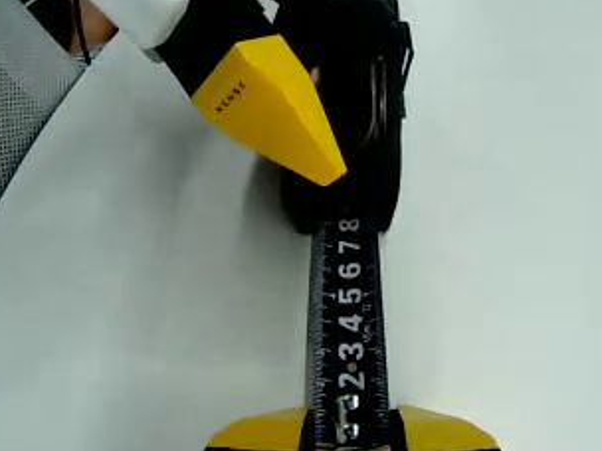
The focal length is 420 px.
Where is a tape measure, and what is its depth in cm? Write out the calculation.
Location: (345, 301)
Edge pixels: (308, 335), (383, 330)
Span in pixels = √((383 - 308)² + (335 - 330)²) = 75 px
True span ≈ 2.3 cm
Depth = focal length · true span / span in pixels = 420 · 2.3 / 75 = 12.9 cm
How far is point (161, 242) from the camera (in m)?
0.175
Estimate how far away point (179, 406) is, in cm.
13.1
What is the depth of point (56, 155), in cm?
22.1
